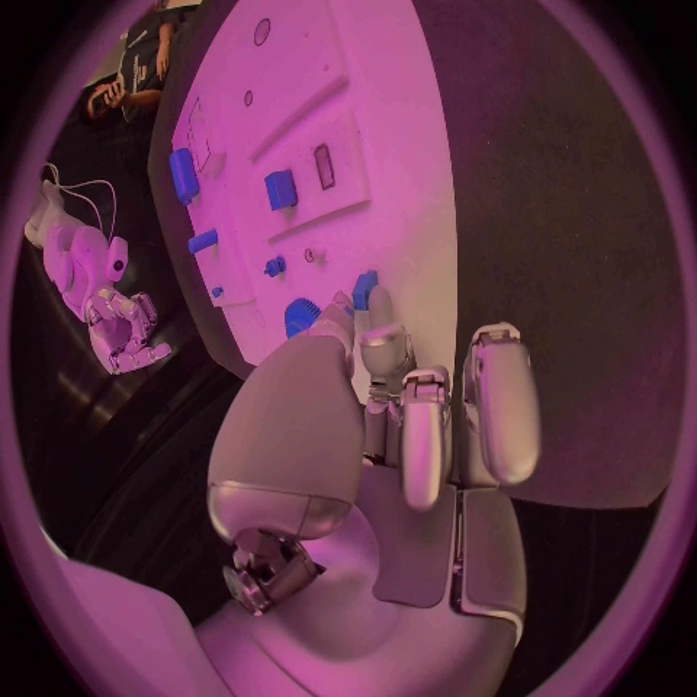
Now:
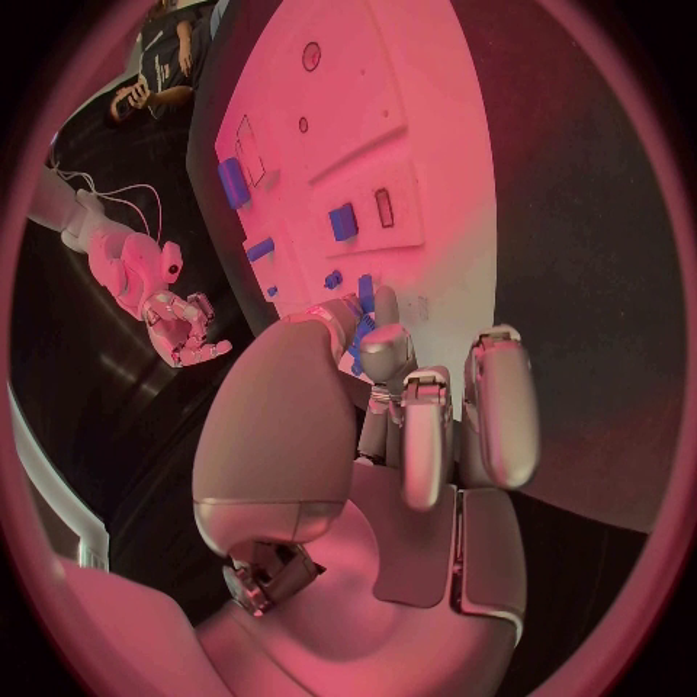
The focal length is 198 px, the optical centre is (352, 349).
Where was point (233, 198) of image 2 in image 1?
[181, 189]
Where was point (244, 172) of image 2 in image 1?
[194, 161]
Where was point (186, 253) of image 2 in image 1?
[145, 265]
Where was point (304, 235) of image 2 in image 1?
[246, 221]
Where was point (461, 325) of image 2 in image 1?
[418, 296]
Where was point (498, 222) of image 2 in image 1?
[453, 163]
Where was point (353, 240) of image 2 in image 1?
[292, 211]
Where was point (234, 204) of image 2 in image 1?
[182, 196]
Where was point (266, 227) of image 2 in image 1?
[211, 217]
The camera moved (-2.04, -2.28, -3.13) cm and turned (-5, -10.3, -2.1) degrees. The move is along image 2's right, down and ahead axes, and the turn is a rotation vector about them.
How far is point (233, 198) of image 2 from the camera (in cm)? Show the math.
Same point in image 1: (181, 189)
Lens distortion: too large to triangulate
Estimated depth ≈ 22.6 cm
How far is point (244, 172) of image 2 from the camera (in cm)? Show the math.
Same point in image 1: (194, 161)
Lens distortion: too large to triangulate
Estimated depth ≈ 21.0 cm
